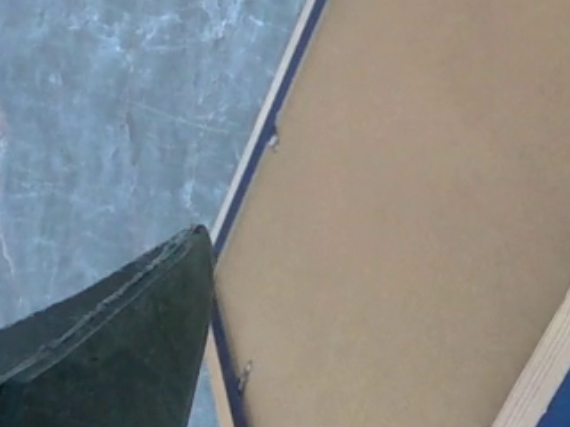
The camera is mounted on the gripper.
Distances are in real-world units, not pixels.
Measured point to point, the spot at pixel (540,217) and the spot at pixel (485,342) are four centimetres apart.
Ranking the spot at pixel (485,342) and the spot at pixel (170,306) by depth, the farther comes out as the spot at pixel (485,342).
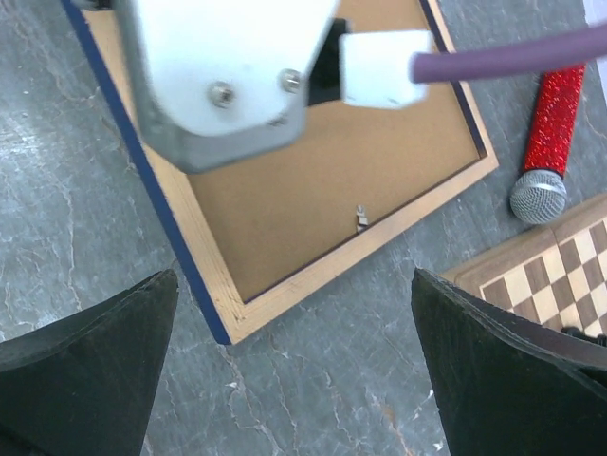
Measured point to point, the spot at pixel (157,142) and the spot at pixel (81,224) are twenty-one centimetres apart.
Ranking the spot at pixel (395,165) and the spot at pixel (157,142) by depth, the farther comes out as the spot at pixel (395,165).
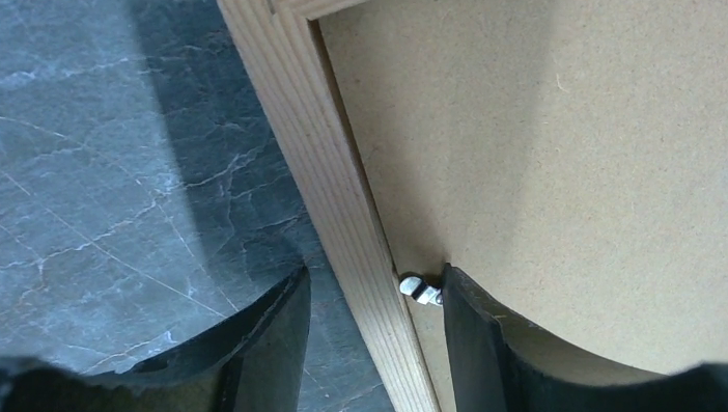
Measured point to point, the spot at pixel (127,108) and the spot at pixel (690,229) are twenty centimetres apart.
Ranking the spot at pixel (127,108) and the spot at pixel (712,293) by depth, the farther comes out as the spot at pixel (712,293).
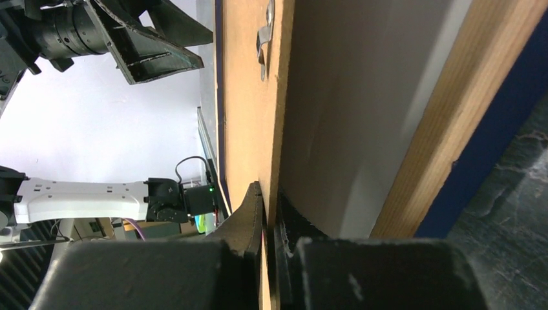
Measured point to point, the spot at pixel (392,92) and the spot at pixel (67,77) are seventy-seven centimetres apart.
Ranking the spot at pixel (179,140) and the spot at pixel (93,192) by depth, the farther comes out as the spot at pixel (179,140).
